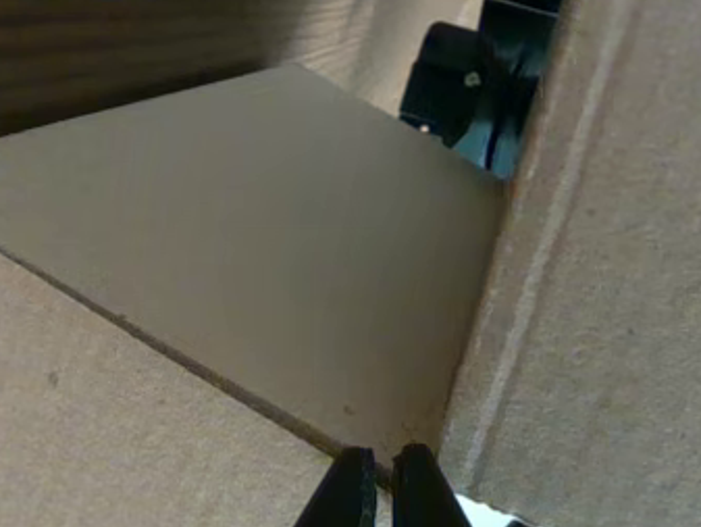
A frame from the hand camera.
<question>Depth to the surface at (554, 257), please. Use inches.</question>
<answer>3.2in.</answer>
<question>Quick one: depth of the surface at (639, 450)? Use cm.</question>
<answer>8.8cm.</answer>
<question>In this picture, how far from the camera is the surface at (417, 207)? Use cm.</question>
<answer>17.4cm.</answer>
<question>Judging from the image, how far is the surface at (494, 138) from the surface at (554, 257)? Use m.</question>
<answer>0.229m.</answer>
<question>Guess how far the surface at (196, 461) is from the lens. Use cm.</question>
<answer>9.9cm.</answer>
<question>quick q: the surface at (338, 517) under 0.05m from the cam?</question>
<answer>No.</answer>
